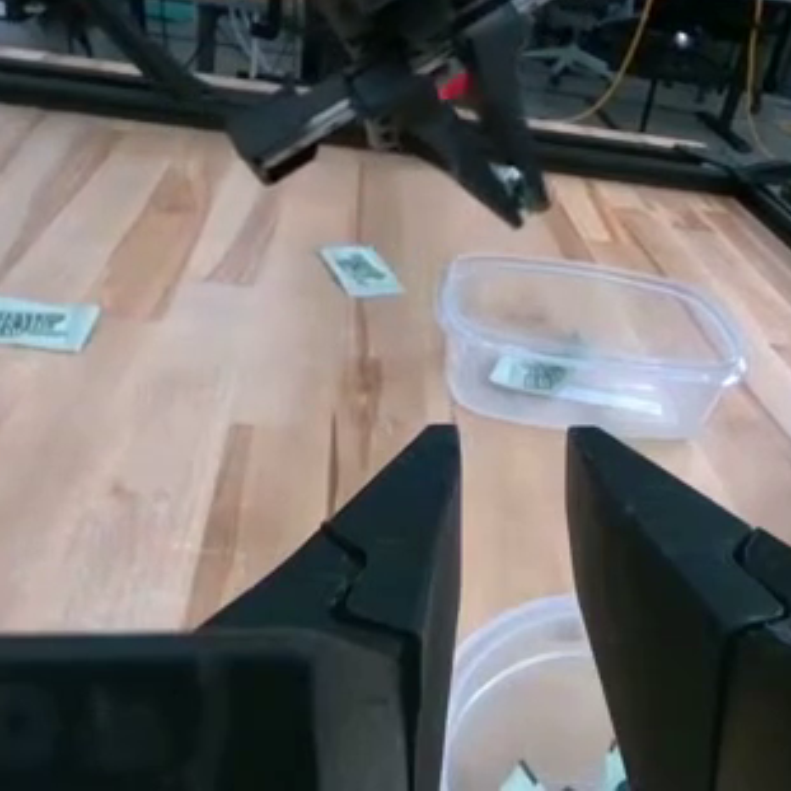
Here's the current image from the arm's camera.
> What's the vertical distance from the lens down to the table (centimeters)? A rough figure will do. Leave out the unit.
22
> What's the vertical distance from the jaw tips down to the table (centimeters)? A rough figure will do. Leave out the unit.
15
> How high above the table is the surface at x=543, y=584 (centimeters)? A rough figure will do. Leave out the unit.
0
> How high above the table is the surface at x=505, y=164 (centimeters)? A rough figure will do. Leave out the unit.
11
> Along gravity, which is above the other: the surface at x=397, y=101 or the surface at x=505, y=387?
surface at x=397, y=101
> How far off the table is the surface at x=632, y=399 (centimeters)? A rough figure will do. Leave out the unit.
2
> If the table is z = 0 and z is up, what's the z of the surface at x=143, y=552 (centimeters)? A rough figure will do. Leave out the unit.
0
